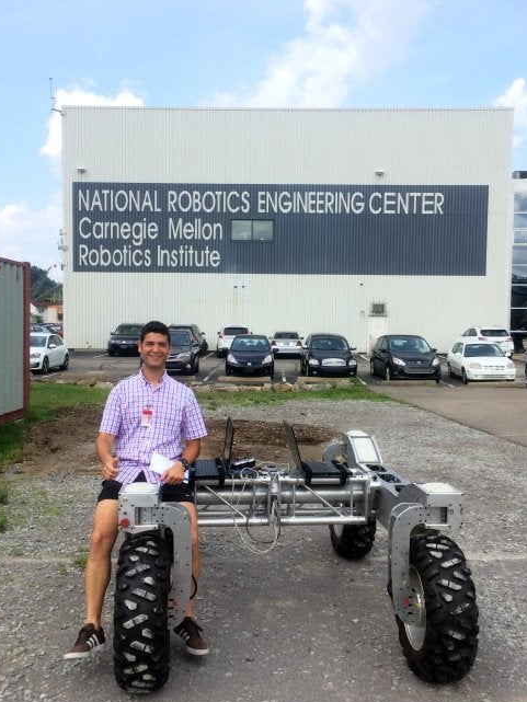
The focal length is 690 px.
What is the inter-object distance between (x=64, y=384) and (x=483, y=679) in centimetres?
1727

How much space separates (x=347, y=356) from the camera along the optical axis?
24.3 m

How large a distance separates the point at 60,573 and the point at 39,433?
6.26 meters

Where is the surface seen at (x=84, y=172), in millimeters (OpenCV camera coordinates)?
(-10004, -10006, 38591)

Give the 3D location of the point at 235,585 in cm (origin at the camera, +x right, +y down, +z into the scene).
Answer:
(-20, 161, 469)

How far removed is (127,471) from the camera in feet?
12.7

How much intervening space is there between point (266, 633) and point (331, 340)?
2213cm

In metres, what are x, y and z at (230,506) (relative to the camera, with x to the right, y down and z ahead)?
(-0.19, 0.91, 3.99)

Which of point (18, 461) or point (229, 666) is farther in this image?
point (18, 461)

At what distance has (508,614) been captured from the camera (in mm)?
4191

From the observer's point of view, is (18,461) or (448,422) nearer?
(18,461)

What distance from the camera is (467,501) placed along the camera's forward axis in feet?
23.1

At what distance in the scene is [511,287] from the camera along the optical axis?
38538 mm

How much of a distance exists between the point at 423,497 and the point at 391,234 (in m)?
36.2

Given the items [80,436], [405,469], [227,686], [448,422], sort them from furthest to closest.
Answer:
[448,422] → [80,436] → [405,469] → [227,686]

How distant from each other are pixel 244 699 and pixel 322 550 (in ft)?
7.52

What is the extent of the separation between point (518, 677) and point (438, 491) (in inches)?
39.4

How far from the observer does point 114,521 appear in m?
3.62

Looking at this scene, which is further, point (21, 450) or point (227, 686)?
point (21, 450)

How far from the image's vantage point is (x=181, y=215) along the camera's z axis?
3854cm

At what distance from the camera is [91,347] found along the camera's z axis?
39160 mm

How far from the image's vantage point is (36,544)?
551cm

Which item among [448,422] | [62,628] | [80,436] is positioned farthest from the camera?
[448,422]
